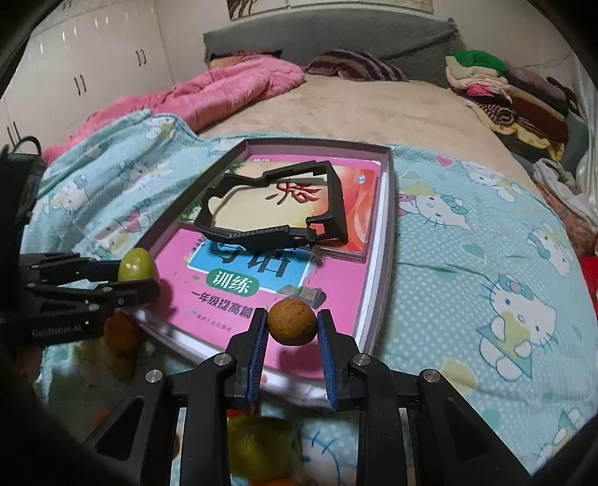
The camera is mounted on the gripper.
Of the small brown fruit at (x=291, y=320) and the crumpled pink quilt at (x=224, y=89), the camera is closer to the small brown fruit.
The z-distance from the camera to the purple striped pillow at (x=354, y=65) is 93.3 cm.
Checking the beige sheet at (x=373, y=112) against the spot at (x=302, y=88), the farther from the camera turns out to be the spot at (x=302, y=88).
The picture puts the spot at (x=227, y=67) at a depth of 100.5 cm.
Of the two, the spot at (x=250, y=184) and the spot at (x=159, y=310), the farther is the spot at (x=250, y=184).
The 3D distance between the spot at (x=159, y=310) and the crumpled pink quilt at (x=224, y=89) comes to 75.4 cm.
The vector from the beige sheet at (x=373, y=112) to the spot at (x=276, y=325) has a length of 59.7 cm.
